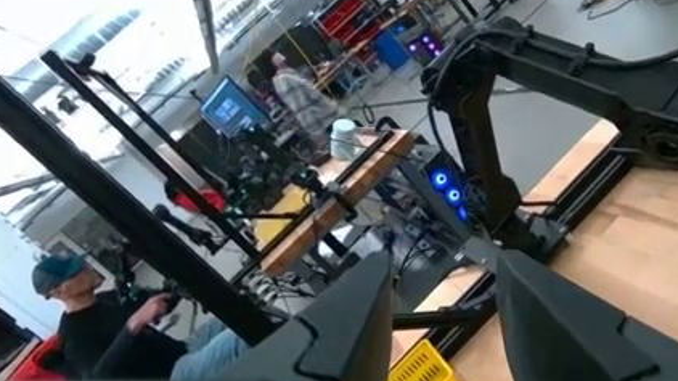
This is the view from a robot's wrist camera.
When you look at this picture and think about how far things are from the camera, which would you say is nearer, pixel (498, 111) or pixel (270, 282)? Reply in plain English.
Pixel (270, 282), by the look of it.
Of pixel (137, 40) and pixel (187, 360), which sits deeper in the scene? Reply in plain English.
The more distant is pixel (137, 40).
Work out how far pixel (633, 166) is from the camera's viewpoint. I need it in m. Reply in plain English.
Approximately 0.79m.
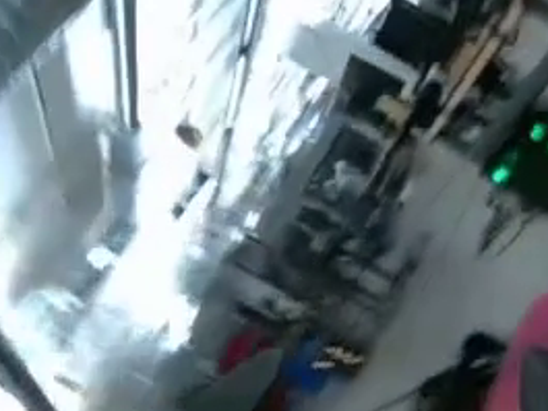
When you look at this picture and think about how far things are from the camera, which would you say is nearer, pixel (313, 174) or pixel (511, 62)? Reply in plain English.
Pixel (511, 62), by the look of it.
Of pixel (284, 9) and pixel (515, 127), which sits deeper in the scene? Reply in plain English.
The more distant is pixel (284, 9).
Work out how far pixel (364, 294) is from the camera's viewpoint. I need it in m. Reply in plain English.
Approximately 5.65m.
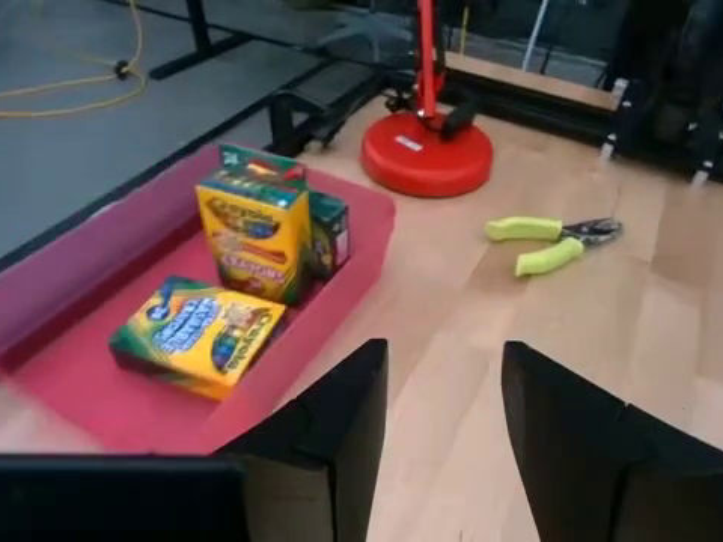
When you look at this picture and think about how far things are from the camera, which would you say is nearer, pixel (270, 88) or pixel (722, 328)? Reply in plain English.
Pixel (722, 328), by the look of it.
Of pixel (348, 110) and pixel (306, 223), which sits deeper in the scene? Reply in plain English.
The more distant is pixel (348, 110).
Work out how far pixel (61, 118) is from the camera's viewpoint. I need it in m. Reply in plain English.
Approximately 2.48m.
